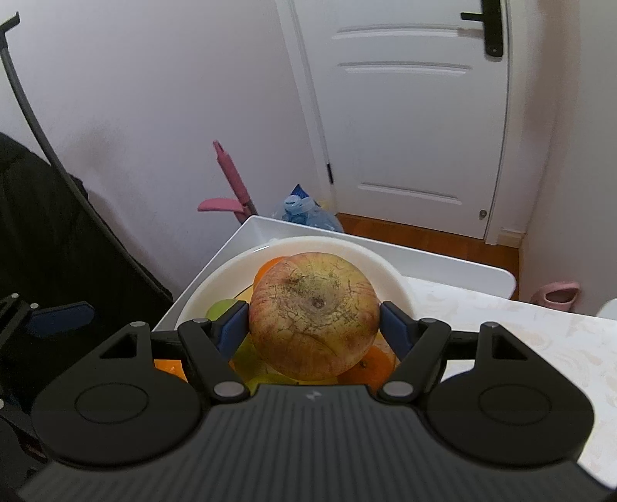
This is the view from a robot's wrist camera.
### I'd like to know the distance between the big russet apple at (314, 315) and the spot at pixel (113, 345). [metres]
Roughly 0.08 m.

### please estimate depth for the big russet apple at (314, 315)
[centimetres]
Its depth is about 12 cm.

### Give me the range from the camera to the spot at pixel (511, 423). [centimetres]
4 cm or so.

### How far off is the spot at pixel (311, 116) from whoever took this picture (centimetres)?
Roughly 118 cm.

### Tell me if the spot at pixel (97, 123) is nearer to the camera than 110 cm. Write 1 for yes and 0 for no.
1

